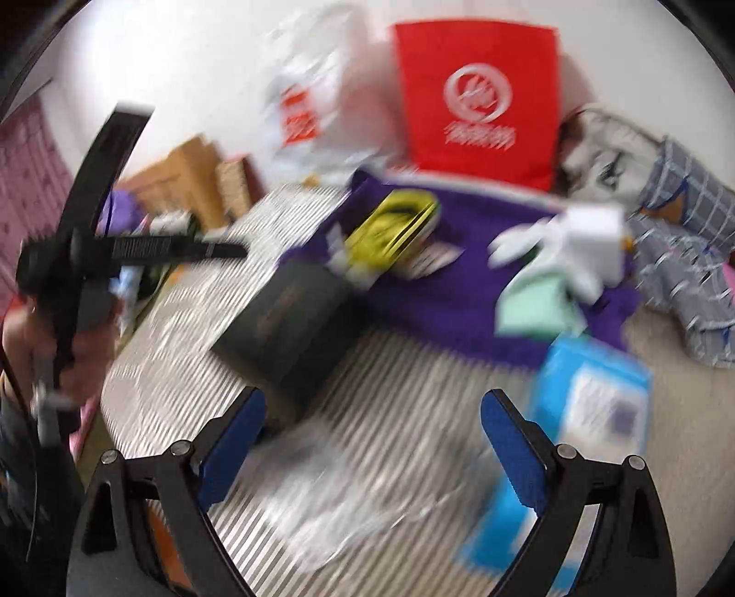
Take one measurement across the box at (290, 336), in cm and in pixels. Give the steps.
Physical size ~ 9.0 cm
Edges: (249, 302), (332, 371)
Size in pixels = sqrt((332 - 249)**2 + (371 - 302)**2) = 108 px
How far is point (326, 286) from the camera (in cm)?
21.9
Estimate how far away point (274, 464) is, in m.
0.194
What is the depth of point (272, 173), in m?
0.725
